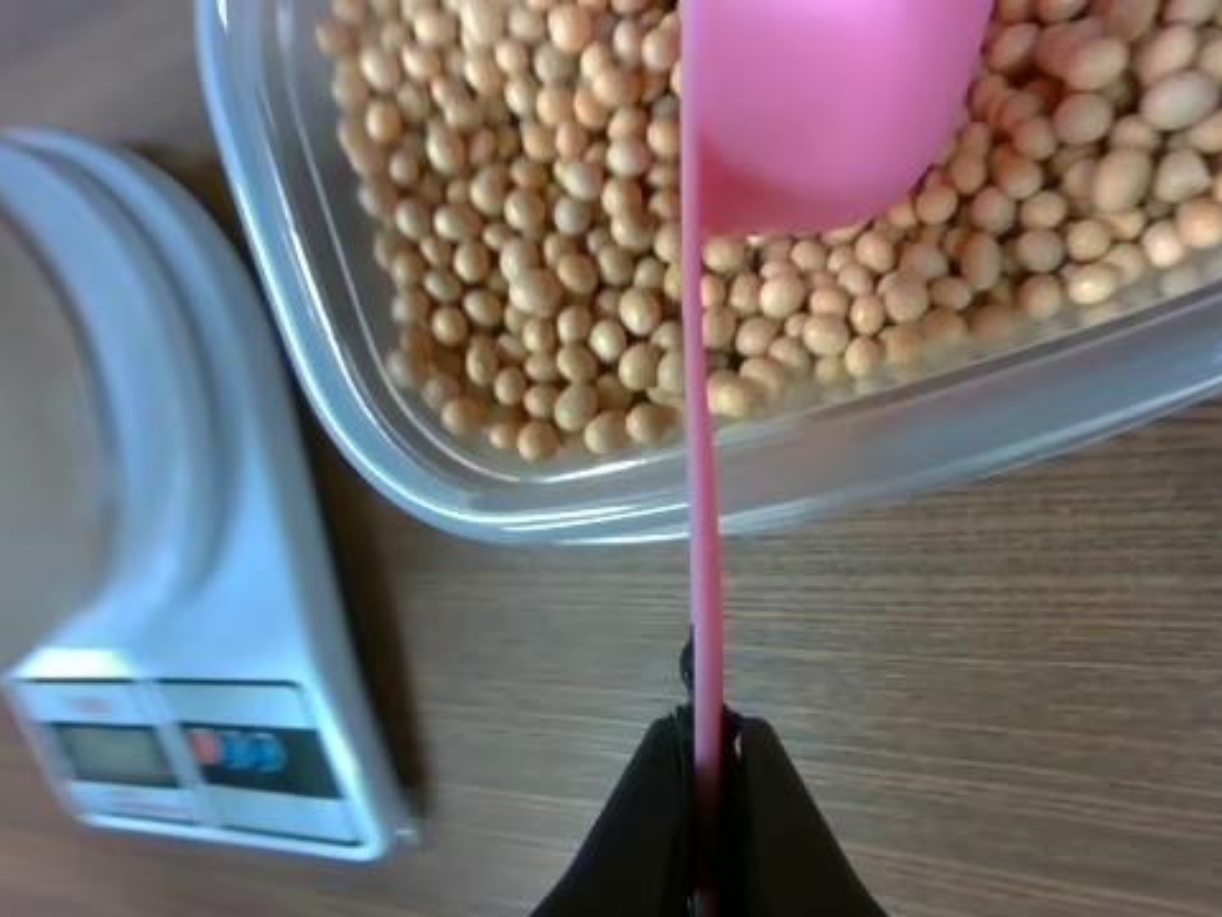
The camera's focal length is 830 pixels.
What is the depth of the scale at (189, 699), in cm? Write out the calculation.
True size ≈ 21.6 cm
Opposite edges: (32, 133), (232, 842)
Size in pixels = √((232 − 32)² + (842 − 133)²) = 737 px
Depth = focal length × true size / size in pixels = 830 × 21.6 / 737 = 24.3 cm
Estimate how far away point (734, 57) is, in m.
0.116
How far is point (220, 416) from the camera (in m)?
0.210
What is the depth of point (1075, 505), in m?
0.159
